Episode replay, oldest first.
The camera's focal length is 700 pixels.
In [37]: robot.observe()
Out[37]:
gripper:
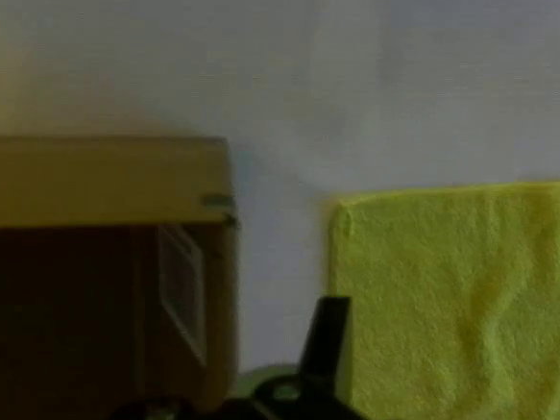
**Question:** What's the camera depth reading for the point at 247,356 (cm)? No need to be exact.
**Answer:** 55 cm.

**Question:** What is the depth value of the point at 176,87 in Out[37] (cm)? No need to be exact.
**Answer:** 50 cm.

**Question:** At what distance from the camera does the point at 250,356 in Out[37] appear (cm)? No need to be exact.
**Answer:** 55 cm.

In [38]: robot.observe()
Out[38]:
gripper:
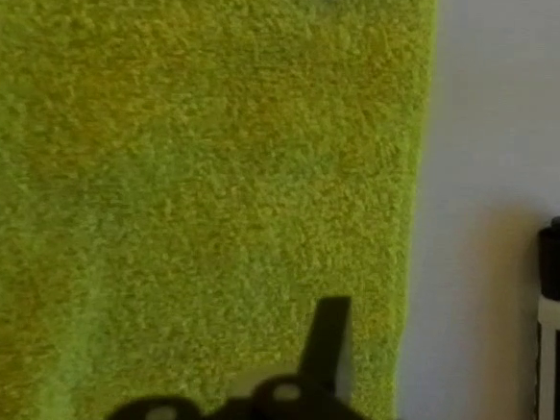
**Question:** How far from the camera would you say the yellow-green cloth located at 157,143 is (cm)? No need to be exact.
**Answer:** 22 cm.

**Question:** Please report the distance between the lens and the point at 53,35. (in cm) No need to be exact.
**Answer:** 21 cm.

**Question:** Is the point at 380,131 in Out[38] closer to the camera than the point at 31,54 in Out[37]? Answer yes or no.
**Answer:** Yes.

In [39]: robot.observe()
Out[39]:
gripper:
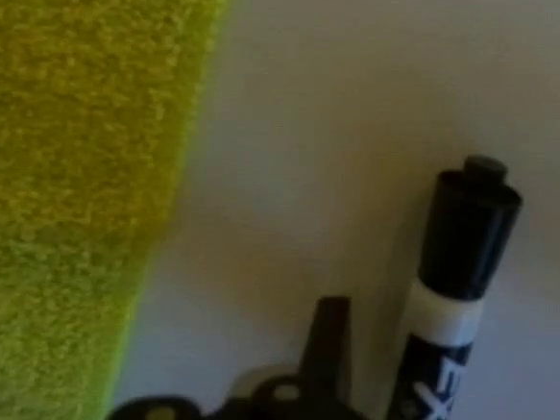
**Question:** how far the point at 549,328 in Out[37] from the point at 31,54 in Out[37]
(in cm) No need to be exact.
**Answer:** 43 cm.

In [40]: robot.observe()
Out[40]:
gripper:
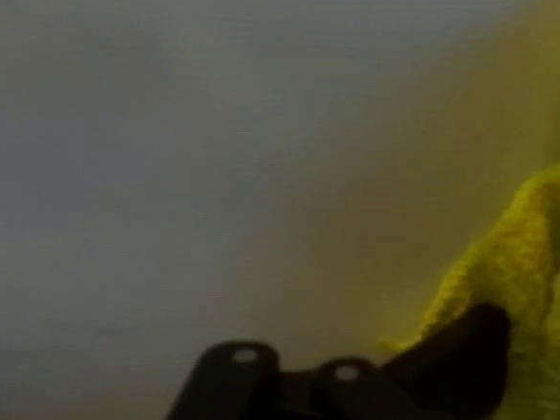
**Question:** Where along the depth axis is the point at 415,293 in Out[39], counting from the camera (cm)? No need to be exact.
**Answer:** 16 cm.

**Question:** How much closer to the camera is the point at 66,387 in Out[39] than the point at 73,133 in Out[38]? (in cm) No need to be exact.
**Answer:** 3 cm.

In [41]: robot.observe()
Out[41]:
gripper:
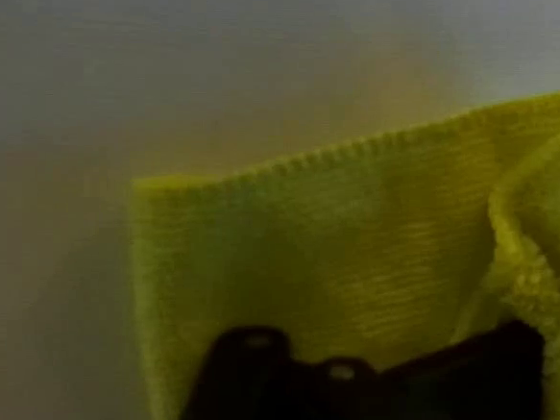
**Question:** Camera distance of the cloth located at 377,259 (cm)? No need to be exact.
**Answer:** 14 cm.

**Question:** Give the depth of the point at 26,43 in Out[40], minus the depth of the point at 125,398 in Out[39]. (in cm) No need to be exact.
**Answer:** -3 cm.

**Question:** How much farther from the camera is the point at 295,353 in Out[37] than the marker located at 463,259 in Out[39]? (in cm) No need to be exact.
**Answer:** 40 cm.

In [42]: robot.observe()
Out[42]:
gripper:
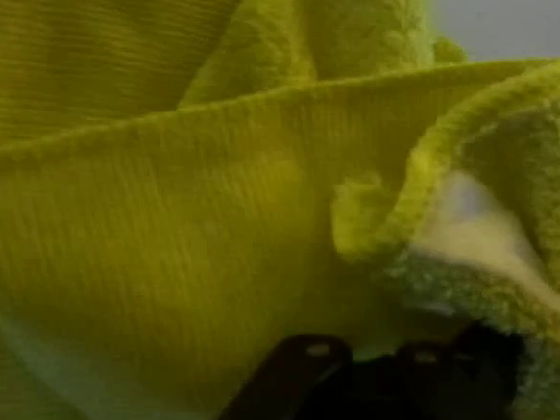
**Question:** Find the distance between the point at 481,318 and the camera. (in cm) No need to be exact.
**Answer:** 13 cm.

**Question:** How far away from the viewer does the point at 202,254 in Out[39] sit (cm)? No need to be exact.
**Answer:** 17 cm.

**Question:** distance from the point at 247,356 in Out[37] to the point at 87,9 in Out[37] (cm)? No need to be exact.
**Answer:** 27 cm.

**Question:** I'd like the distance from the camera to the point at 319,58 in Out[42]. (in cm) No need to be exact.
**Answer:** 17 cm.

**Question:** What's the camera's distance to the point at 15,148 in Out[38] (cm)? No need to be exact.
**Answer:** 22 cm.

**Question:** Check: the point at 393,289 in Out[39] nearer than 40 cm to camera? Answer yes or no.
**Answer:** Yes.

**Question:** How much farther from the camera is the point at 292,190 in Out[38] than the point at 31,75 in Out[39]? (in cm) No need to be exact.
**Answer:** 8 cm.

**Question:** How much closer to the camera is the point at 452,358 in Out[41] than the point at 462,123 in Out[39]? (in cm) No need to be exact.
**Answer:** 3 cm.

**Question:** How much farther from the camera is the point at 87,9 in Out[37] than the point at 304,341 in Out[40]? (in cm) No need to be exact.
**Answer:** 33 cm.

